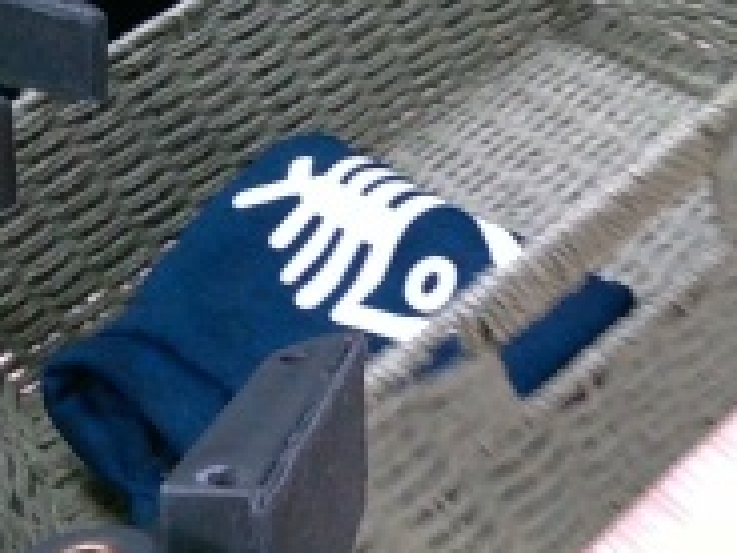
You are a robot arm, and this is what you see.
> I'd like to know the distance between point (x=186, y=114) and point (x=374, y=322). Answer in centimetres. Format: JSON
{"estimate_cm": 16.5}
> Tell me the distance from the camera to point (x=358, y=186). Answer in centimetres. Format: JSON
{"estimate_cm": 37.4}
> Determine the distance from point (x=386, y=250) to point (x=266, y=26). Answer in centimetres. Format: JSON
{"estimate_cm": 15.2}
